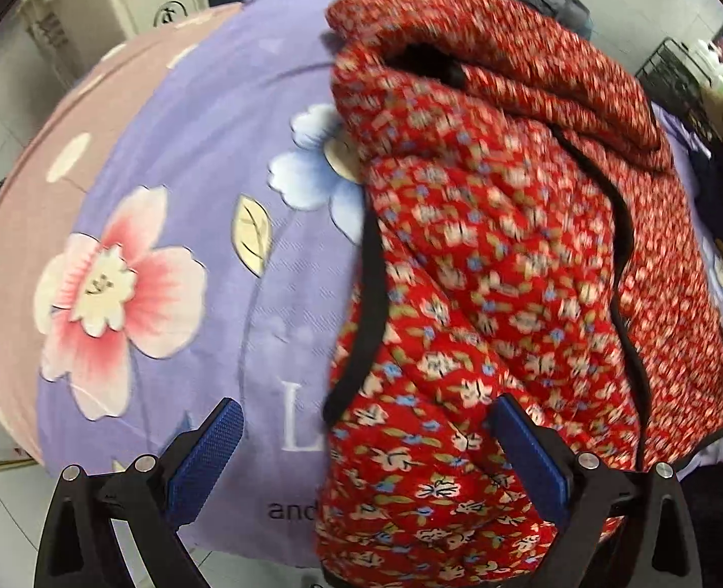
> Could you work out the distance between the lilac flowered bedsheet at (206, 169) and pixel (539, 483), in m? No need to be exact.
Roughly 0.27 m.
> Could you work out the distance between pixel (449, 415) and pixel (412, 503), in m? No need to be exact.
Roughly 0.04 m.
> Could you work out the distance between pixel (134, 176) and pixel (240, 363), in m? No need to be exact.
Roughly 0.19 m.
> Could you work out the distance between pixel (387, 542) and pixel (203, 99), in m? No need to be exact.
Roughly 0.37 m.
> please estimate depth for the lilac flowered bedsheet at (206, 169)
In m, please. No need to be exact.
I'd say 0.21 m.
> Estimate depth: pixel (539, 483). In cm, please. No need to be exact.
Approximately 7 cm.
